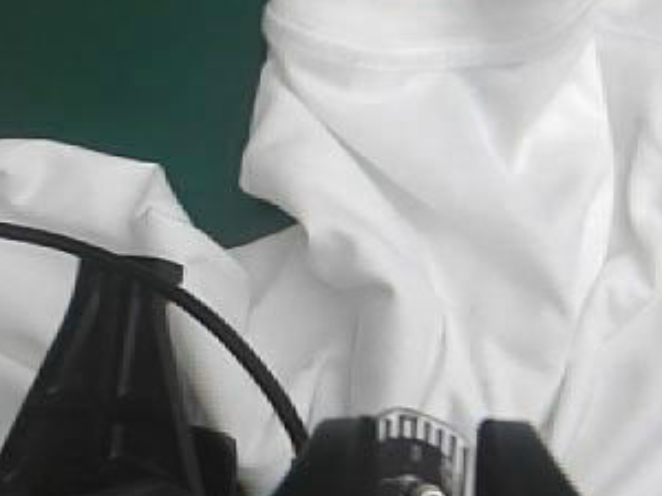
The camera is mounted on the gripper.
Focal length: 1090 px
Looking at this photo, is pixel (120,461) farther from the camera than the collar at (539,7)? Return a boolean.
False
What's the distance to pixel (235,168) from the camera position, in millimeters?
I'd say 371 millimeters.
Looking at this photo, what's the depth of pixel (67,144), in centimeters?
Maybe 37 centimeters.
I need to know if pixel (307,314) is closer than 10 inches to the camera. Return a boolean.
False
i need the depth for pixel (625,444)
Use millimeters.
Around 344 millimeters.
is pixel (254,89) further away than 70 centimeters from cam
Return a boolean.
False
